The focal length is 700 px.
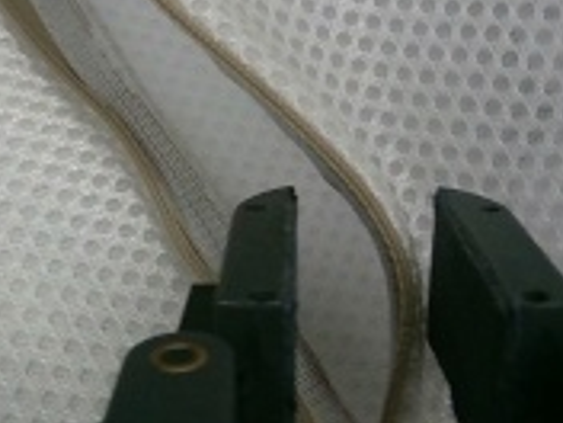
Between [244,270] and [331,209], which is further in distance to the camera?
[331,209]

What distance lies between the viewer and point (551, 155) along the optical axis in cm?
10.3

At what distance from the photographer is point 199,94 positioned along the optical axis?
0.366ft

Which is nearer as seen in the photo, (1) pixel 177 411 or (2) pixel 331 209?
(1) pixel 177 411

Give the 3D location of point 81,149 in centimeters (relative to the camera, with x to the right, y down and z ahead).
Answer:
(-3.0, -0.9, 10.6)

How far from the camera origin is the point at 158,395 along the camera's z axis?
0.205ft

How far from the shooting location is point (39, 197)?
101 mm

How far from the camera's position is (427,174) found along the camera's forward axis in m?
0.10

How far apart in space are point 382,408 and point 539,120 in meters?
0.05

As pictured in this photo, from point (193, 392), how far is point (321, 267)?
43mm

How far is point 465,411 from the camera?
8.2 cm

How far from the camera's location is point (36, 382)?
0.09 metres

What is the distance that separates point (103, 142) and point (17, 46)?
0.072 ft

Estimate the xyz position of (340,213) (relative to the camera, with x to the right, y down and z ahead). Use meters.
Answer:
(0.009, 0.000, 0.102)

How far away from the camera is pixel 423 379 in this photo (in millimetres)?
96

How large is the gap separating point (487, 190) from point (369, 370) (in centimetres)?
3.0

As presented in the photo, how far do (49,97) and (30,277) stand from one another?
1.16 inches

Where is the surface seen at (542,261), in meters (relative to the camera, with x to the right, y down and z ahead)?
(0.029, 0.006, 0.077)

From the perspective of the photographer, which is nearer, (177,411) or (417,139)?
(177,411)

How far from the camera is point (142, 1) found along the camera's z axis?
0.374 ft

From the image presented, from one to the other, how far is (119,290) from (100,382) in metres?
0.01
